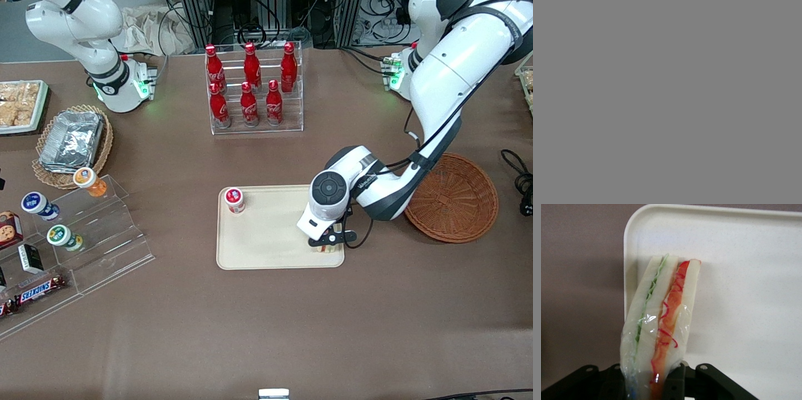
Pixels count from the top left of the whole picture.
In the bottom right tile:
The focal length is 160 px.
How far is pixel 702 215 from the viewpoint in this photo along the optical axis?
155 millimetres

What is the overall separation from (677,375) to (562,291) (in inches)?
7.34

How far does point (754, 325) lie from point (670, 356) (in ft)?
0.392

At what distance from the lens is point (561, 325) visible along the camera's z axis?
0.218 metres

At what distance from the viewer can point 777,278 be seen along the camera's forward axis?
0.163 m

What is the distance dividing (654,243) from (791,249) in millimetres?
137

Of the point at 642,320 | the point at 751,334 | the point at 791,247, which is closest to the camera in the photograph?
the point at 642,320

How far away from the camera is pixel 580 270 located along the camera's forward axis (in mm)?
190

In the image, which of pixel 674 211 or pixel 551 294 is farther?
pixel 551 294

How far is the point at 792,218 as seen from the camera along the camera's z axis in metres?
0.147

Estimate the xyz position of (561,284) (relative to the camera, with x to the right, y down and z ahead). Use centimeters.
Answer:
(-14.1, -2.5, 19.9)

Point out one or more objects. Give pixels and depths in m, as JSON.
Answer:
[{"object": "sandwich", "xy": [659, 334], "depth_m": 0.115}]

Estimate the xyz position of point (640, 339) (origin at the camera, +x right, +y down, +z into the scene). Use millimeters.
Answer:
(-23, 25, 113)

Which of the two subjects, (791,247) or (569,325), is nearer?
(791,247)

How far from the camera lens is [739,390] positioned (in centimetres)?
9.2

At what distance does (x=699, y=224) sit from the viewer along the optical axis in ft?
0.516

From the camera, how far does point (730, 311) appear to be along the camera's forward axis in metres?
0.179

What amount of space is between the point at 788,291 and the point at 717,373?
0.124 metres
